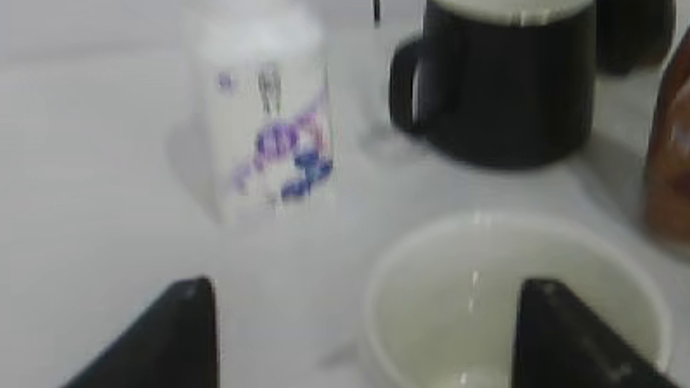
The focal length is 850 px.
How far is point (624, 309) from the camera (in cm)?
25.0
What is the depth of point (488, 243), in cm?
26.6
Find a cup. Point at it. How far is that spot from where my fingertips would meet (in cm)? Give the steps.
Where the fingertips would meet: pixel (363, 362), depth ≈ 12.0 cm
Cup: pixel (494, 80), depth ≈ 40.1 cm
Forward = object depth - fingertip depth = 40.1 - 12.0 = 28.1 cm
Right of the fingertips ≈ 6.8 cm
Down from the fingertips ≈ -4.9 cm
Total distance = √(forward² + right² + down²) = √(28.1² + 6.8² + (-4.9)²) = 29.3 cm
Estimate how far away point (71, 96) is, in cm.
51.0
